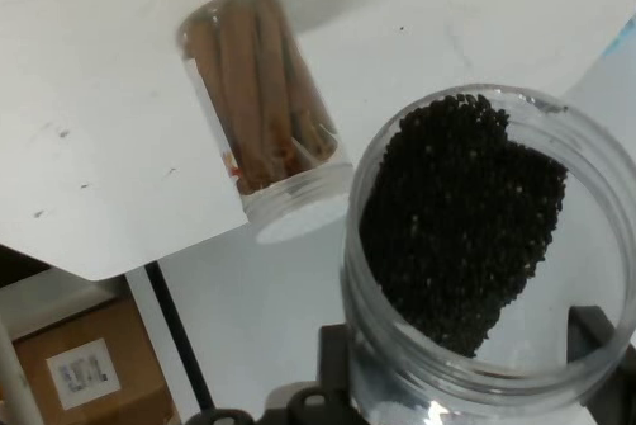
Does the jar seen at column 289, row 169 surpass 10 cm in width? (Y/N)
N
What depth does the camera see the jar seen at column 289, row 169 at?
About 38.4 cm.
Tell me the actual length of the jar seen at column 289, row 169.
It measures roughly 12.8 cm.
